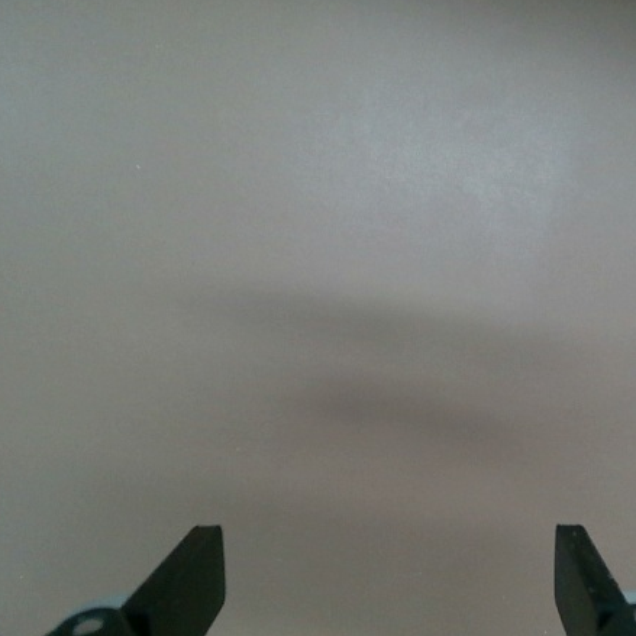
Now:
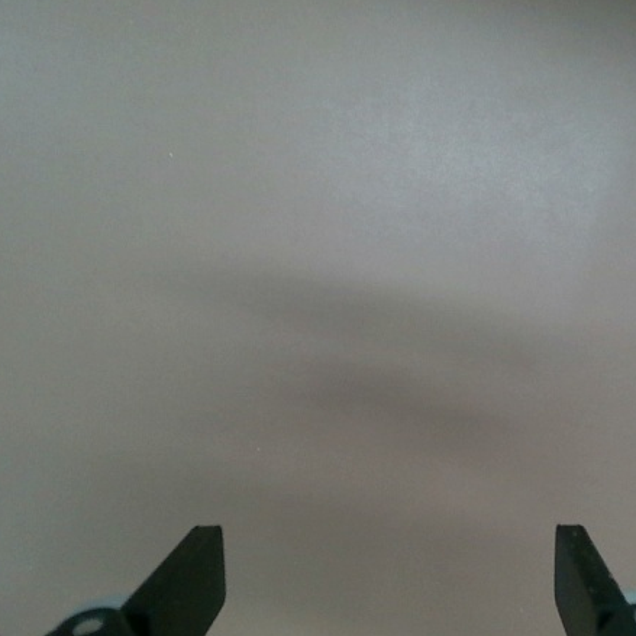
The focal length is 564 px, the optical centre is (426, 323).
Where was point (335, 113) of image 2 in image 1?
[293, 120]
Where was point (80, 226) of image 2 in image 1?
[54, 243]
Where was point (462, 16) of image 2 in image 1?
[410, 20]
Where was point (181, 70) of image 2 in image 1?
[143, 86]
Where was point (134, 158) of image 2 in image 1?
[102, 174]
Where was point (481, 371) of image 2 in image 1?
[450, 362]
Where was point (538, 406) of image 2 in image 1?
[508, 394]
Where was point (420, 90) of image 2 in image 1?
[374, 93]
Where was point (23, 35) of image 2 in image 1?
out of view
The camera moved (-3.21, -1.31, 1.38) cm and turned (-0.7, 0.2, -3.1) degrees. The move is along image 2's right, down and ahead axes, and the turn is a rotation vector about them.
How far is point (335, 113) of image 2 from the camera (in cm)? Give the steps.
Match in image 1: (293, 120)
Lens distortion: small
Without the rotation = (293, 120) rotated by (0.7, -0.2, 3.1) degrees = (302, 105)
Parallax in x = 302 - 335 = -33 px
Pixels from centre = 302 - 426 = -124 px
Depth = (focal length * move right - pixels from centre * move ahead) / parallax = (564 * (-3.21) - (-124) * 1.38) / (-33) = (-1810.44 - (-171.12)) / (-33) = -1639.32 / (-33) = 49.7 cm
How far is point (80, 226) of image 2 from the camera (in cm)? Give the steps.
Match in image 1: (54, 243)
Lens distortion: small
Without the rotation = (54, 243) rotated by (0.7, -0.2, 3.1) degrees = (55, 216)
Parallax in x = 55 - 80 = -25 px
Pixels from centre = 55 - 426 = -371 px
Depth = (focal length * move right - pixels from centre * move ahead) / parallax = (564 * (-3.21) - (-371) * 1.38) / (-25) = (-1810.44 - (-511.98)) / (-25) = -1298.46 / (-25) = 51.9 cm
